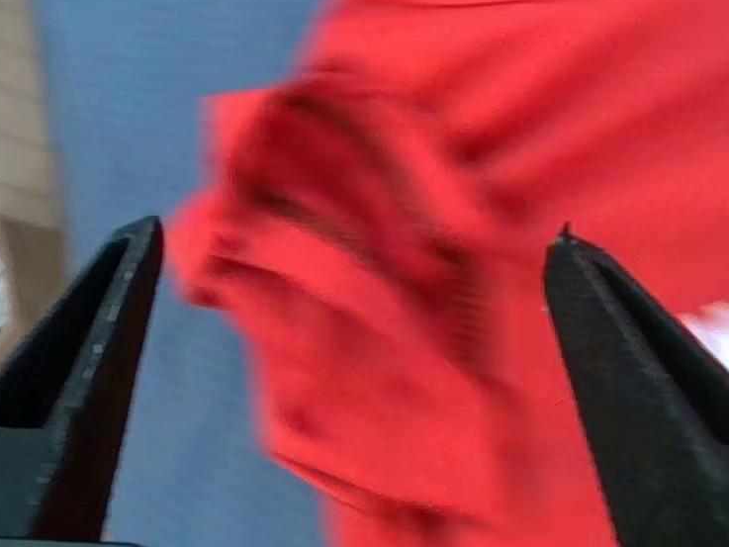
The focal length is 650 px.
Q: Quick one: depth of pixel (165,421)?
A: From the lens, pixel (165,421) is about 10.7 inches away.
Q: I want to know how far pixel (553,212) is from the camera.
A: From where the picture was taken, pixel (553,212) is about 7.6 inches away.
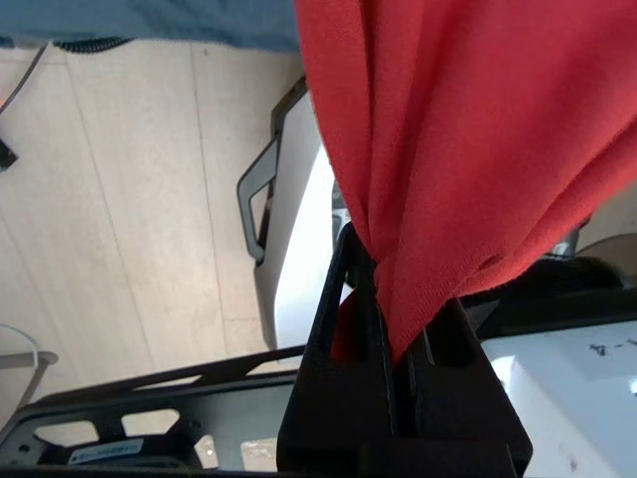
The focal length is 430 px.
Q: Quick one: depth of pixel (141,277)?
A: From the lens, pixel (141,277) is about 40.1 inches away.
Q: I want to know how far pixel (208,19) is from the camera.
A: From where the picture was taken, pixel (208,19) is about 9.6 inches away.
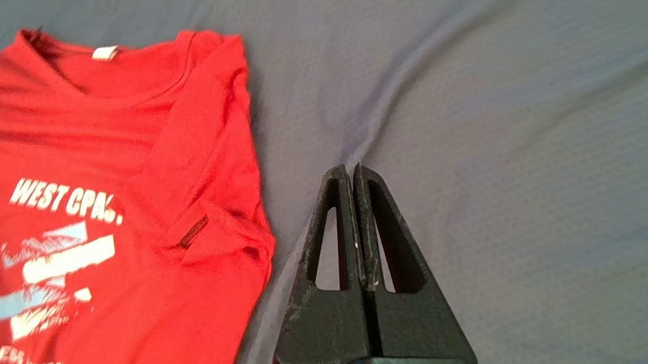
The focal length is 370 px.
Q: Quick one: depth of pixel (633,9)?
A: From the lens, pixel (633,9) is about 12.6 inches away.
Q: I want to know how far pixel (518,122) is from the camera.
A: From where the picture was taken, pixel (518,122) is about 12.6 inches away.
